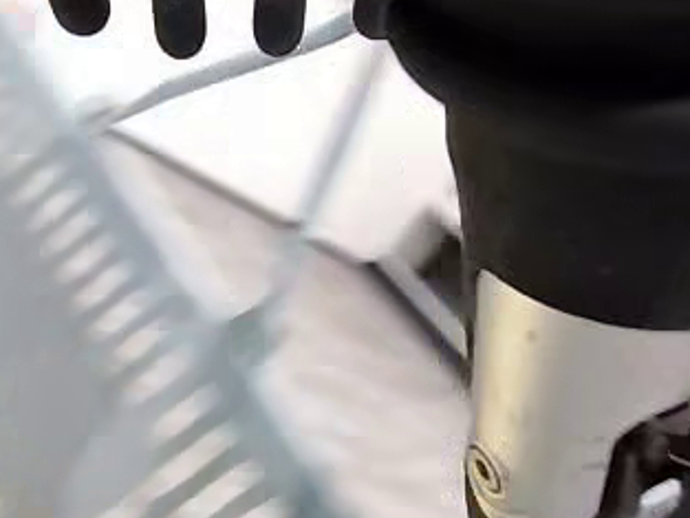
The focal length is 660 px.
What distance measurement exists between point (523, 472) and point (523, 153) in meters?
0.058

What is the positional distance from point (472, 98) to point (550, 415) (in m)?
0.052

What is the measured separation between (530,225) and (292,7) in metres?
0.116

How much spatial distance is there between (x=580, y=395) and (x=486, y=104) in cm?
4.7

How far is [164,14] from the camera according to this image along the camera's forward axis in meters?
0.163

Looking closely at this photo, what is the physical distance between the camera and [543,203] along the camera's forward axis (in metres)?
0.079

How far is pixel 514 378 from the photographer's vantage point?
0.100 meters

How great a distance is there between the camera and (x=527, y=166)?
0.253ft

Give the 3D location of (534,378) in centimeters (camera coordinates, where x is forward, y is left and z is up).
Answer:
(9.8, -2.5, -1.6)

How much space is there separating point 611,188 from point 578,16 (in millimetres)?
20

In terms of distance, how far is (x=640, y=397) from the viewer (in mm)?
96

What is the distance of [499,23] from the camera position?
6.5cm

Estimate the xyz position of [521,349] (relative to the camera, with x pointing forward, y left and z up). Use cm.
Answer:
(9.6, -2.3, -1.2)

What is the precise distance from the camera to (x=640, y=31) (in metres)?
0.061

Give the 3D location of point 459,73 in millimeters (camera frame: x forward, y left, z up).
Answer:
(69, -12, 19)

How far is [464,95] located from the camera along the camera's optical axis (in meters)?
0.071

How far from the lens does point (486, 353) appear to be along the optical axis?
10.4cm

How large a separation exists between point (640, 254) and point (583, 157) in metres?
0.015
